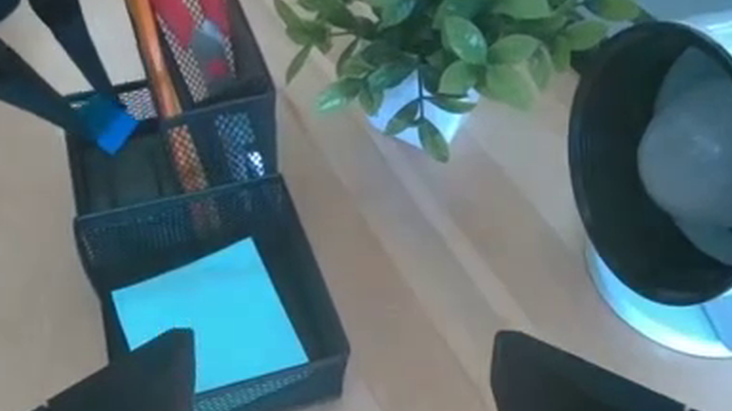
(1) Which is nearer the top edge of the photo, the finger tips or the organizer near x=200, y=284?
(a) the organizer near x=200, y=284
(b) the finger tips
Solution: a
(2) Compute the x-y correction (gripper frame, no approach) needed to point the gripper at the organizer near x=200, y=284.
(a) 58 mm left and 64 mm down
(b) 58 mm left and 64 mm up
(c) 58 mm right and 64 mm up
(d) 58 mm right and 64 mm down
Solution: a
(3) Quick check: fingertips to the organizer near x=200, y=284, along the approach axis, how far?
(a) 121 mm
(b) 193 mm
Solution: b
